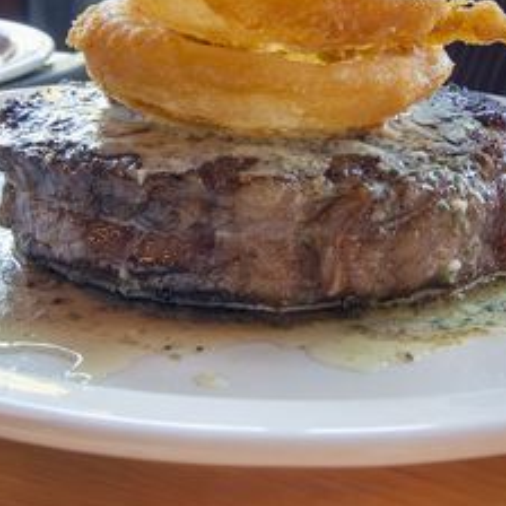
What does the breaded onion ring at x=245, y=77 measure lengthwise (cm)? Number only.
8.6
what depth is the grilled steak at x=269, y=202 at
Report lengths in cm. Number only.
40.7
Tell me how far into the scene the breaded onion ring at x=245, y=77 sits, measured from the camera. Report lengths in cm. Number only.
41.9
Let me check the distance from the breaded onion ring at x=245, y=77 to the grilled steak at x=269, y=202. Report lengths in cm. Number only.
3.2
